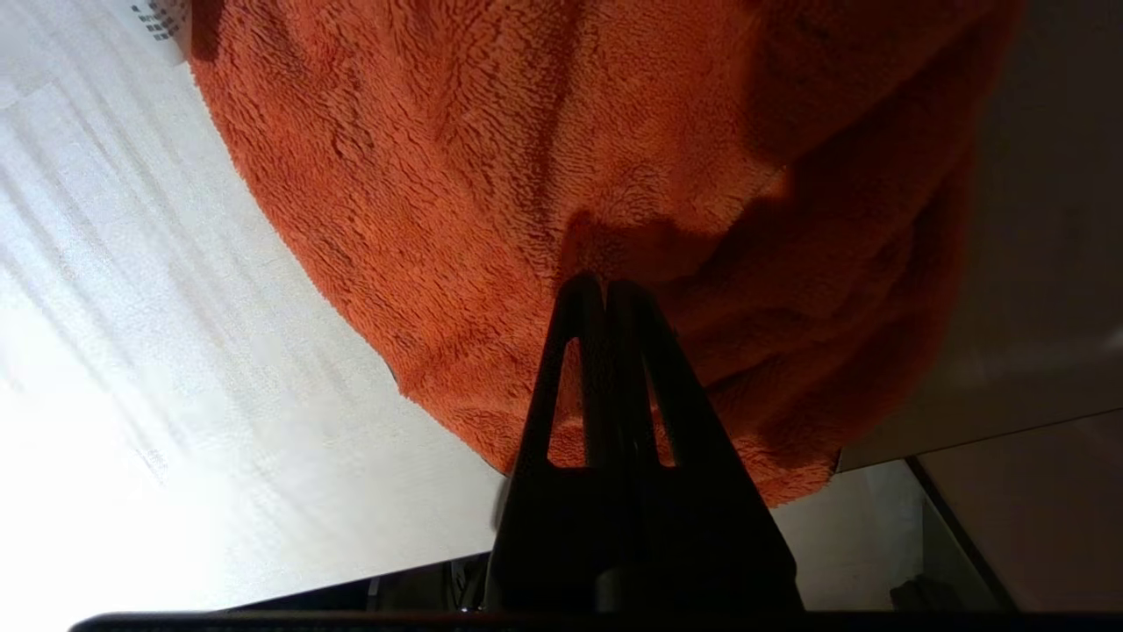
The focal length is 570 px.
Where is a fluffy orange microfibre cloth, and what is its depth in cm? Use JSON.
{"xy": [633, 89], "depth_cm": 13.2}
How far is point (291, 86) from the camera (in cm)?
14.2
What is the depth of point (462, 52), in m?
0.130
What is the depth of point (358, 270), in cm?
16.3
